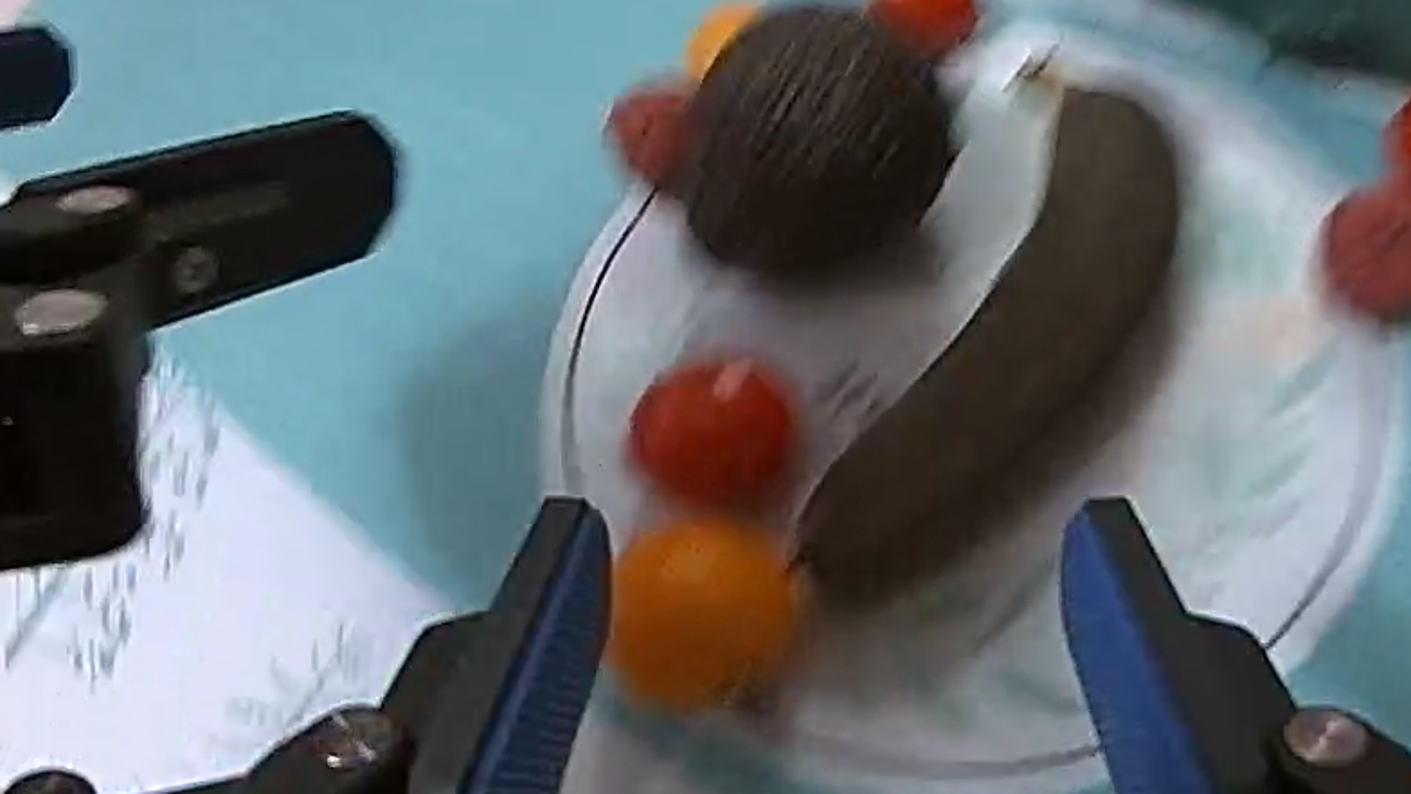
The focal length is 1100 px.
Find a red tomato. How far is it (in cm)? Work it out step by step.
Position in the image: (715, 431)
Opposite edges: (627, 440), (801, 440)
Apparent size = 801 - 627 = 174 px
Physical size ~ 3.7 cm
Distance = focal length * physical size / apparent size = 1100 * 3.7 / 174 = 23.4 cm
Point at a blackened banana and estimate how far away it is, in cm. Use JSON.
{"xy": [994, 332], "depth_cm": 22.0}
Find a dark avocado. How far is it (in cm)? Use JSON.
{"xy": [814, 152], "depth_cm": 23.1}
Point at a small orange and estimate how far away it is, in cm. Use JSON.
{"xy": [701, 605], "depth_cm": 19.0}
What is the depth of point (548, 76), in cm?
32.9
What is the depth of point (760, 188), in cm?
23.5
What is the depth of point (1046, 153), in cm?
26.1
